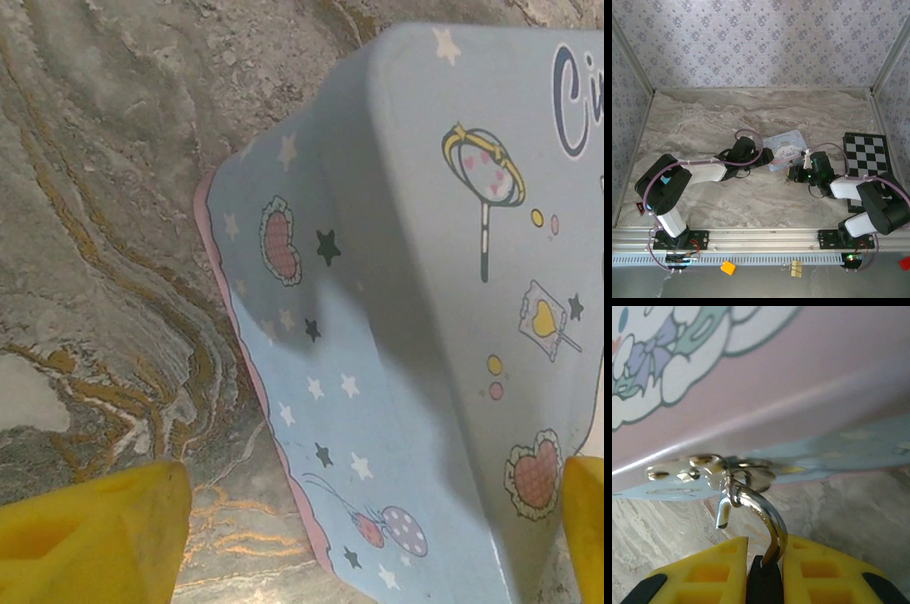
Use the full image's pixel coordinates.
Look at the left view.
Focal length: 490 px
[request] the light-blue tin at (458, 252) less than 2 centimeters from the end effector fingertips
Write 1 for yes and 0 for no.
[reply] 0
